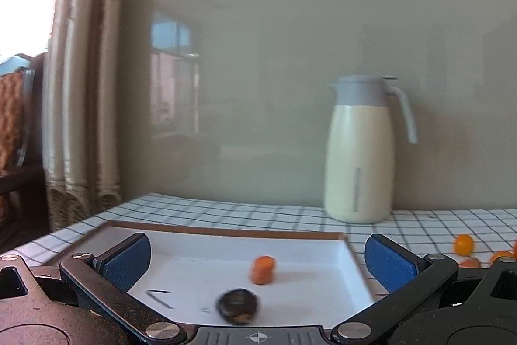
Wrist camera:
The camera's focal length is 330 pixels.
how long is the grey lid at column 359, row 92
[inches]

around 3.8 in

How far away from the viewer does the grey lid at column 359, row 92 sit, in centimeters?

Its depth is about 56.5 cm.

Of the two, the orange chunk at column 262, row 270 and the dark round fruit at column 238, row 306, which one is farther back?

The orange chunk is farther.

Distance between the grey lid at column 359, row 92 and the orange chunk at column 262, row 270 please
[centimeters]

Around 36.5 cm.

